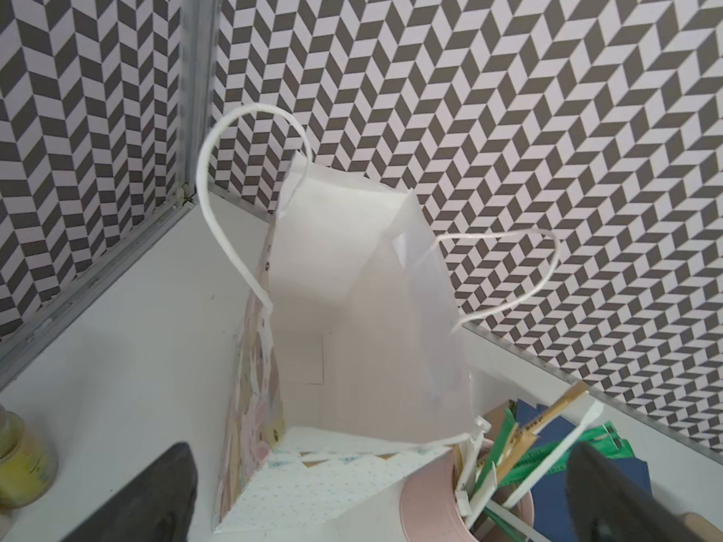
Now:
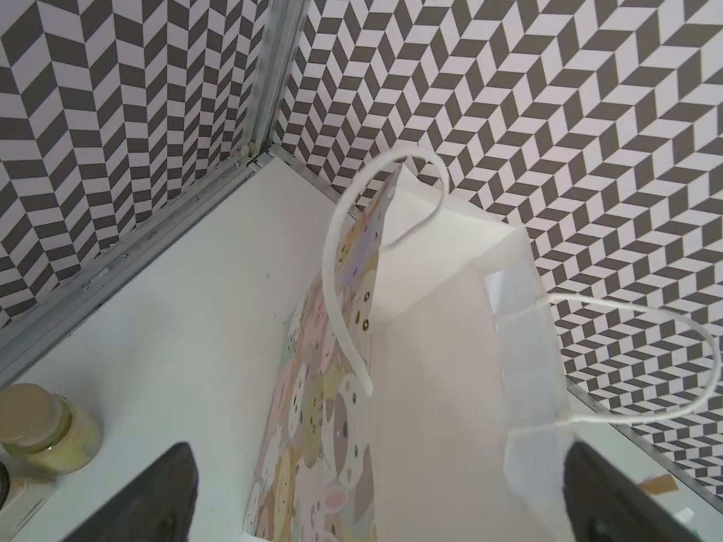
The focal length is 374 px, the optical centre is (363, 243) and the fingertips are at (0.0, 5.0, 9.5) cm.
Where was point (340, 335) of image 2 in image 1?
[249, 281]
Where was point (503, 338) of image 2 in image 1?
[412, 284]
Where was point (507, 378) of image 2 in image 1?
[418, 313]
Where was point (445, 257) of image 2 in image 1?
[361, 235]
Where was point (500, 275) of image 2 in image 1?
[403, 236]
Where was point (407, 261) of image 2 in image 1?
[329, 244]
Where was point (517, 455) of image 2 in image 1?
[430, 370]
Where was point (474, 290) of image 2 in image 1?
[388, 256]
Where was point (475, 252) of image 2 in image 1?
[384, 224]
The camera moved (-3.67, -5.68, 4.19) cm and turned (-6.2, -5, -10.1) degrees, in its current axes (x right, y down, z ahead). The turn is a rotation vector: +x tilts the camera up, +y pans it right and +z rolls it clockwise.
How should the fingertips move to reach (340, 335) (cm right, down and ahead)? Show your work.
In image 1: (249, 281)
Lens distortion: small
Corrected for the turn = (249, 281) rotated by (6.2, 5, 10.1) degrees = (283, 223)
Shift in y = 223 - 335 = -112 px
Pixels from centre = 223 - 243 = -20 px
Depth = (focal length * move down - pixels from centre * move ahead) / shift = (374 * (-5.68) - (-20) * 4.19) / (-112) = (-2124.32 - (-83.8)) / (-112) = -2040.52 / (-112) = 18.2 cm
Right of the camera ~ -1.1 cm
Down from the camera ~ 4.2 cm
Offset = (right, down, depth) - fingertips = (-1.1, 4.2, 18.2) - (0.0, 5.0, 9.5) = (-1.1, -0.8, 8.7) cm
Between the fingers? no
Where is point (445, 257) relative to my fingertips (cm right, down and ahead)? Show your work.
In image 1: (361, 235)
Lens distortion: small
Corrected for the turn = (361, 235) rotated by (6.2, 5, 10.1) degrees = (399, 197)
Shift in y = 197 - 257 = -60 px
Pixels from centre = 197 - 243 = -46 px
Depth = (focal length * move down - pixels from centre * move ahead) / shift = (374 * (-5.68) - (-46) * 4.19) / (-60) = (-2124.32 - (-192.74)) / (-60) = -1931.58 / (-60) = 32.2 cm
Right of the camera = (x - centre x) * depth / focal length = (445 - 363) * 32.2 / 374 = 7.1 cm
Down from the camera = (y - centre y) * depth / focal length = (257 - 243) * 32.2 / 374 = 1.2 cm
Offset = (right, down, depth) - fingertips = (7.1, 1.2, 32.2) - (0.0, 5.0, 9.5) = (7.1, -3.8, 22.7) cm
Between the fingers? no
